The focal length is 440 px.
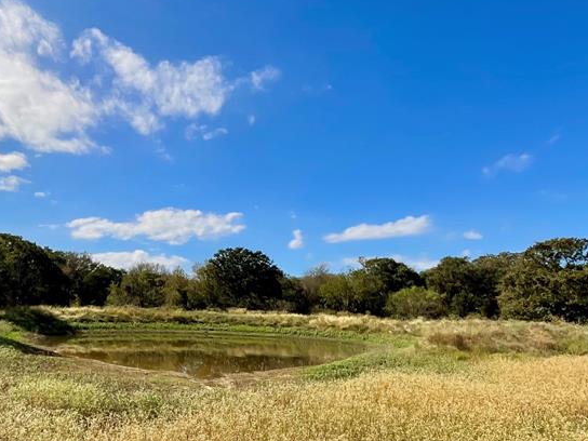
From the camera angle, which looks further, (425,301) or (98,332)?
(425,301)

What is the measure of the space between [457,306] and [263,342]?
33.4 m

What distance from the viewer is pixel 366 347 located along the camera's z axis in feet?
112

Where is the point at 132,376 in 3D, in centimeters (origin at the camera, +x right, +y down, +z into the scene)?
(-619, 603, 1523)

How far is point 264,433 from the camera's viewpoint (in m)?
7.29

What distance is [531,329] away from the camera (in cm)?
3140

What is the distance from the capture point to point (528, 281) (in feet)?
167

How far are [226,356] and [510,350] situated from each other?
16.5 meters

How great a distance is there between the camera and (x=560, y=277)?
4834 cm

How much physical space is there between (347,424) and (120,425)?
4.25m

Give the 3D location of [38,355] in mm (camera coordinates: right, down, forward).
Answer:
(-12018, 6310, 17965)

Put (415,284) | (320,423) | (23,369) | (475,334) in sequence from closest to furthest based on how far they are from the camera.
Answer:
(320,423), (23,369), (475,334), (415,284)

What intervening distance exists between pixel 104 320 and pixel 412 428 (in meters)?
38.5

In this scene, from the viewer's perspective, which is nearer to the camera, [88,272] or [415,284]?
[88,272]

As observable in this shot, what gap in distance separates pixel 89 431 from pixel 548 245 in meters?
56.2

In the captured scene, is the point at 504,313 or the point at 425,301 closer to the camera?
the point at 504,313

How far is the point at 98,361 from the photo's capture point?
19.1 m

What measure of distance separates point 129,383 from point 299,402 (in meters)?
6.43

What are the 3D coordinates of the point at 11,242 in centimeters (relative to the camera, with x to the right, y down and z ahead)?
(-3799, 286, 5294)

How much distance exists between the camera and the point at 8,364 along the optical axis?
13402 millimetres

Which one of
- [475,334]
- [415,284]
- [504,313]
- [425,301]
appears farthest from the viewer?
[415,284]

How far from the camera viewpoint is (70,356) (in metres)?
20.4

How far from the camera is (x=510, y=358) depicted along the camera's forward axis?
23553 millimetres
